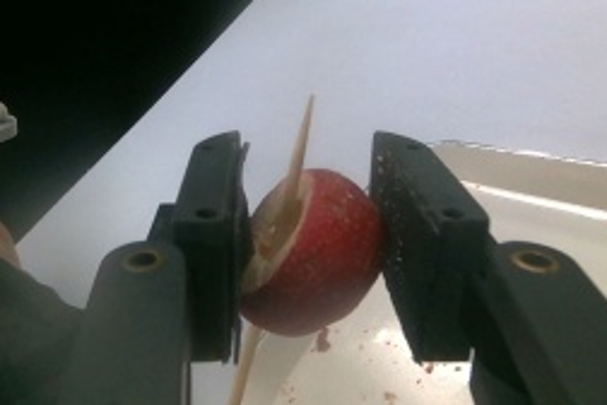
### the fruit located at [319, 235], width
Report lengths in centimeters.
2.3 centimeters

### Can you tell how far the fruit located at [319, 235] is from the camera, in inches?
3.5 inches

